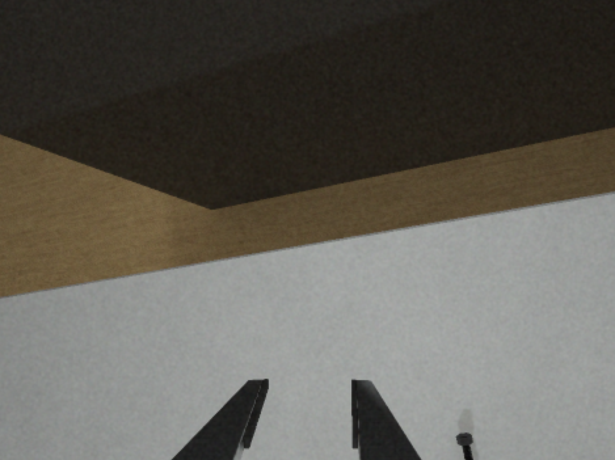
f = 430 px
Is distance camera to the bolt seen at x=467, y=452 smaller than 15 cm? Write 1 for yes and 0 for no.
0
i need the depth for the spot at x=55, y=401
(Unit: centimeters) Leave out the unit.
41.0
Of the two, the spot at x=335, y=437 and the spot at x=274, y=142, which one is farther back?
spot at x=274, y=142
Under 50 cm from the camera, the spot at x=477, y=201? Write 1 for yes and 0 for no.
0
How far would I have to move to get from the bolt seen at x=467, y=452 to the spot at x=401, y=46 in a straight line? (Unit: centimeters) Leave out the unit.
50.2
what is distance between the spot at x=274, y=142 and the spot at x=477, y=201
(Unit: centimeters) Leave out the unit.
51.9
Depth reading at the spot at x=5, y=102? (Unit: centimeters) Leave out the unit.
63.8
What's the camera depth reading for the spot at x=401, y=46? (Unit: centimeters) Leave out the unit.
57.8
